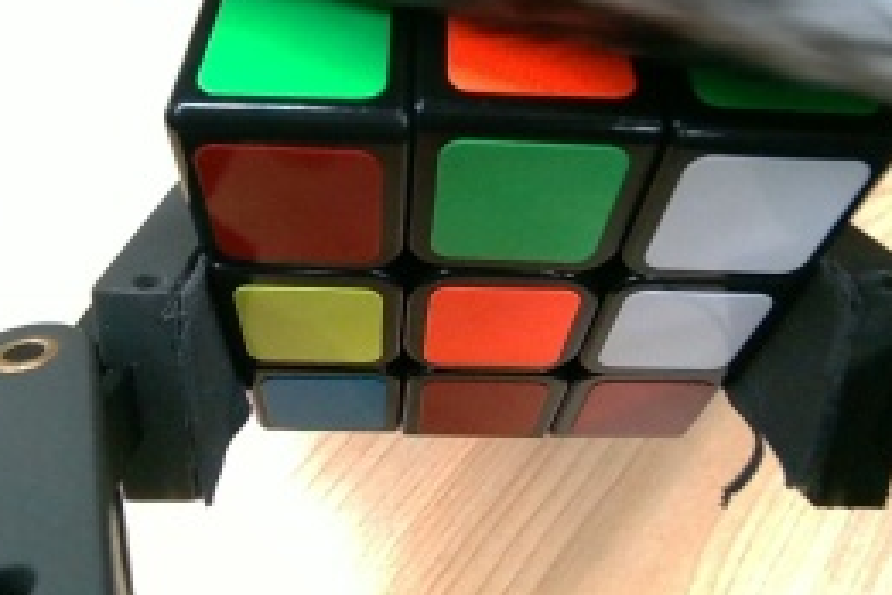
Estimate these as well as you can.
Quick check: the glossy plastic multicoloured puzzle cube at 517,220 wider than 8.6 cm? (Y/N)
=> N
